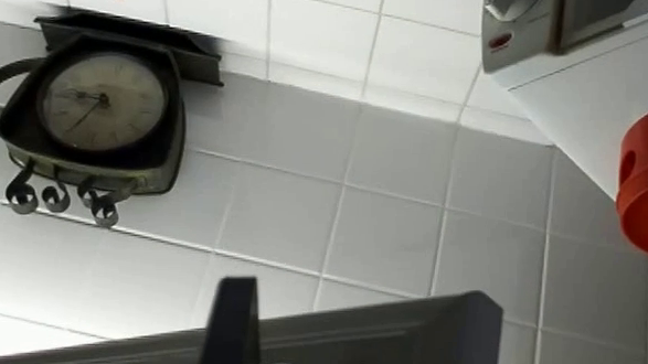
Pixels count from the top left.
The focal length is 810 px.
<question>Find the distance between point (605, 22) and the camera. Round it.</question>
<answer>49 cm from the camera.</answer>
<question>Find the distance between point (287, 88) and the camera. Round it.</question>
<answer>91 cm from the camera.</answer>
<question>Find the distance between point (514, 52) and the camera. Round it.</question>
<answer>53 cm from the camera.</answer>
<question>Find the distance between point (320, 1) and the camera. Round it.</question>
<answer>80 cm from the camera.</answer>
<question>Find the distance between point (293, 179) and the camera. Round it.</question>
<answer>85 cm from the camera.</answer>
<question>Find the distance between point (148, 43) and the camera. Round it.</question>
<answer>87 cm from the camera.</answer>
